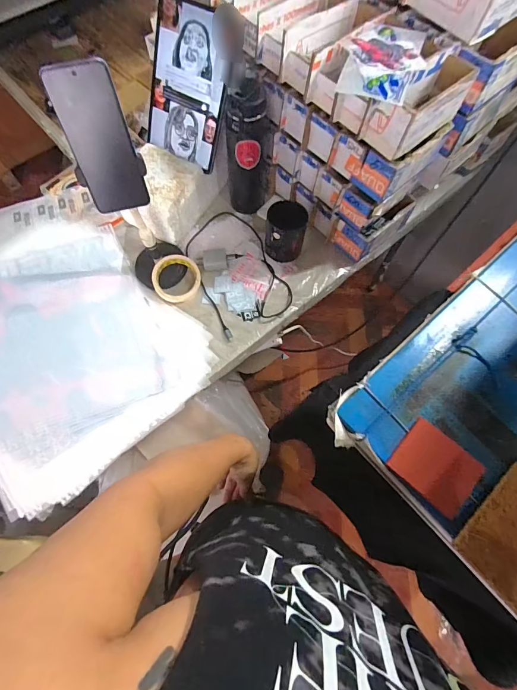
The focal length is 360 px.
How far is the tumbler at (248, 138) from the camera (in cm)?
69.2
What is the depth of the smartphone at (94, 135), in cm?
45.7
